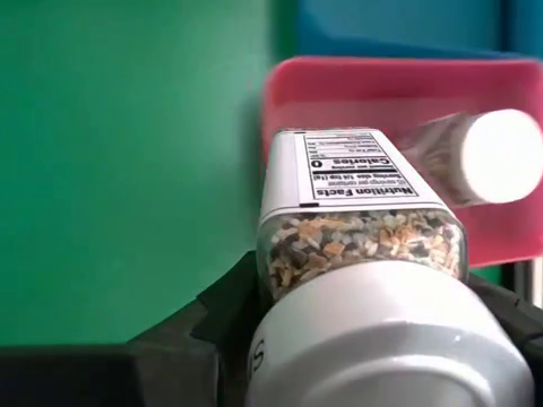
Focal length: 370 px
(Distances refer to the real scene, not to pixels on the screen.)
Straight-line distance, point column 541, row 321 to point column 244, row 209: 22.3cm.
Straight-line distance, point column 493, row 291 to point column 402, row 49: 20.3cm.
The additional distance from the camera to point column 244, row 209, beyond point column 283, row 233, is 19.4cm.
